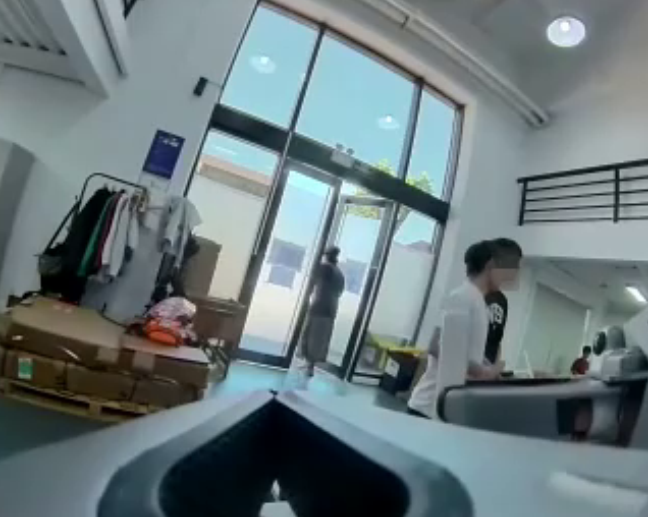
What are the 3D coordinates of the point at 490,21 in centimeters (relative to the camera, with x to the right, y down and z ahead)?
(280.2, -367.3, 395.3)

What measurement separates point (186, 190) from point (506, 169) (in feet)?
15.498

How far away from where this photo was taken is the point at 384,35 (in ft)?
11.479

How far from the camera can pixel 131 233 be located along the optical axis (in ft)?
7.223

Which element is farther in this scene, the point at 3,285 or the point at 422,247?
the point at 422,247

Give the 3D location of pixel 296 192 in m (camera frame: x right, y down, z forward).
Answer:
(-0.305, -0.760, 3.467)

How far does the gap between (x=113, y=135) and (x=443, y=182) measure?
428.4 centimetres

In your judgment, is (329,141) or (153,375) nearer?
(153,375)

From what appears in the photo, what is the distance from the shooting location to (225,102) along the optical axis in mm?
3000

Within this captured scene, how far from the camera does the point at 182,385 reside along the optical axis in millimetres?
1654

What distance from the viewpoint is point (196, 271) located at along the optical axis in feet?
9.279

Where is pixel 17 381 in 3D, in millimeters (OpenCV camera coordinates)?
(-1618, 720, 1120)

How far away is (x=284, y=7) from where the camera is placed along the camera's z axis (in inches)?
125.48

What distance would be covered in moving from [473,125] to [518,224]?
5.670ft

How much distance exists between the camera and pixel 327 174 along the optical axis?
3.588 metres

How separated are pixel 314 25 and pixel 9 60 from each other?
11.789 ft

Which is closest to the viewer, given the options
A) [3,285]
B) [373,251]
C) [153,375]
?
[153,375]

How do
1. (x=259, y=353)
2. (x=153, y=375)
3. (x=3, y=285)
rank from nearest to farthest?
(x=153, y=375), (x=3, y=285), (x=259, y=353)

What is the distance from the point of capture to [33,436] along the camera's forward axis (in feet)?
3.225

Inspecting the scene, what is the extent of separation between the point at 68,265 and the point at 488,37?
252.99 inches

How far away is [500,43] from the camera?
14.256 ft

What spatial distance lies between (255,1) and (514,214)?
485.4cm

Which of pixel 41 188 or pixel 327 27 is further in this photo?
pixel 327 27
